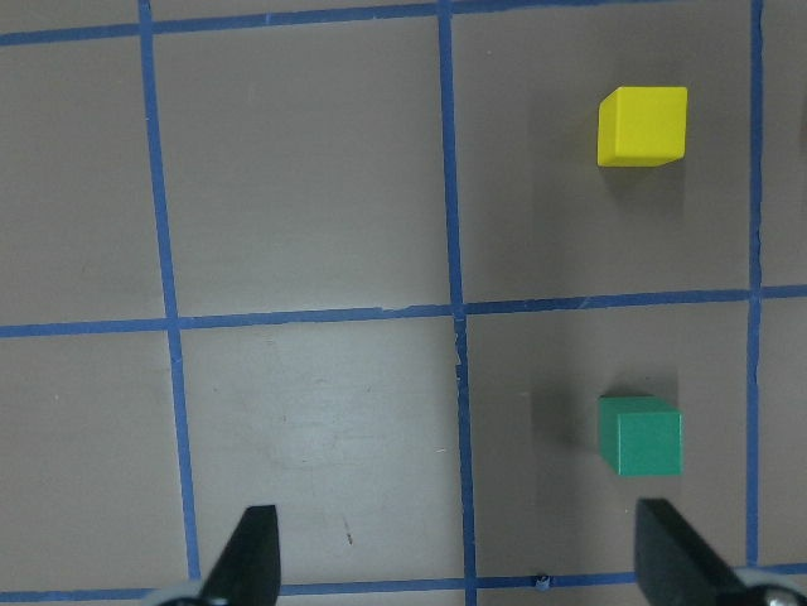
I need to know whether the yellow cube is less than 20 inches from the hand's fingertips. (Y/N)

Y

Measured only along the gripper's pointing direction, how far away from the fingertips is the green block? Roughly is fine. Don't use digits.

eleven inches

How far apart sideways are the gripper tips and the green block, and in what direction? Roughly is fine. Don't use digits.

right by six inches

